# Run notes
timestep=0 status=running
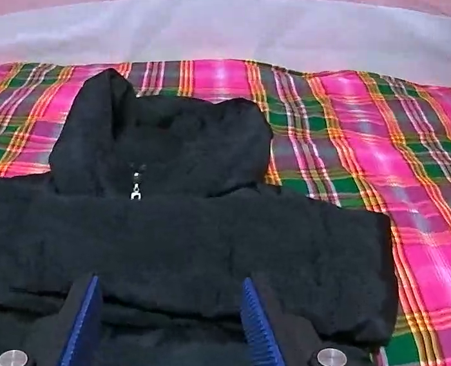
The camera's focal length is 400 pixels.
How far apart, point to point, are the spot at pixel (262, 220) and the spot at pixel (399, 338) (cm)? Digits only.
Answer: 18.7
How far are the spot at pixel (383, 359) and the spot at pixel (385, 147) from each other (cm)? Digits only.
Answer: 41.8
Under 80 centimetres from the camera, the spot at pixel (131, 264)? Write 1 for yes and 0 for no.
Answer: 1
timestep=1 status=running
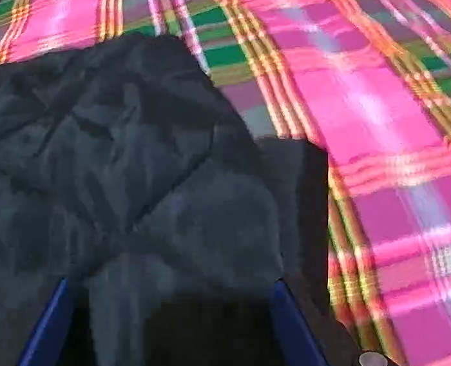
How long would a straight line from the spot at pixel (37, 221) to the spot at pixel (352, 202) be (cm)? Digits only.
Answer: 17.5
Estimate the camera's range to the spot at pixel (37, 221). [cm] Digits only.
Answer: 13.7
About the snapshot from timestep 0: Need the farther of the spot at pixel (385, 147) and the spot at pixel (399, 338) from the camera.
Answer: spot at pixel (385, 147)
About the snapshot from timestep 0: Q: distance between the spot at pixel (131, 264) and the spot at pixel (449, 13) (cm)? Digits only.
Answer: 88.7
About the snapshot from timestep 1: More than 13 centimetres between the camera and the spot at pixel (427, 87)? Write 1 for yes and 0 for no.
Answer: 1
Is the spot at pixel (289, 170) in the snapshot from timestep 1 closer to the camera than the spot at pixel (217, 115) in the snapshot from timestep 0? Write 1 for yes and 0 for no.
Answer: 1
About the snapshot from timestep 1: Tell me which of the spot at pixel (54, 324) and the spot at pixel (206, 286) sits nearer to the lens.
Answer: spot at pixel (54, 324)
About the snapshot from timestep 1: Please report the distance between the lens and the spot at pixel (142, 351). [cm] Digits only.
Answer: 11.0
